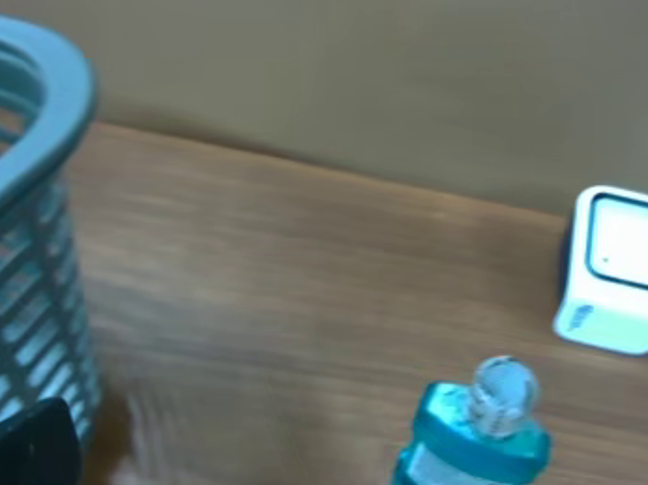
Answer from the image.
Q1. the depth at the white barcode scanner? In millimetres, please.
A1. roughly 498 millimetres

Q2. So is the white barcode scanner left of the fingers, or right of them?
A2. right

Q3. Tool tip moves 300 millimetres along its heading. Still short of the bottle seen at x=478, y=452 afterwards? (yes/no)
A3. no

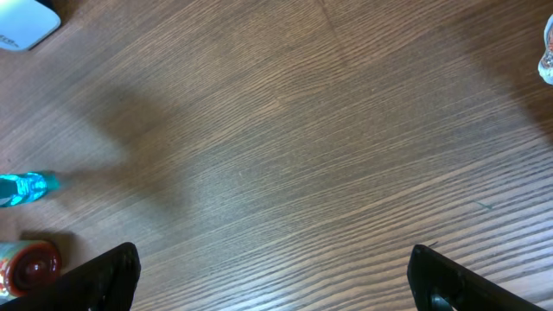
Q4. the depth at the bottle seen at x=23, y=187? In millimetres, please.
A4. roughly 341 millimetres

Q5. So is the bottle seen at x=23, y=187 left of the fingers, or right of them?
A5. left

Q6. Tool tip moves 700 millimetres along its heading. Still short of the white barcode scanner afterwards? (yes/no)
A6. no

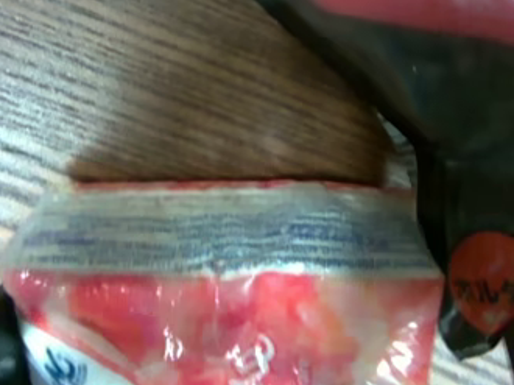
Q7. the depth at the packet seen at x=206, y=290? In millimetres, please.
A7. roughly 72 millimetres

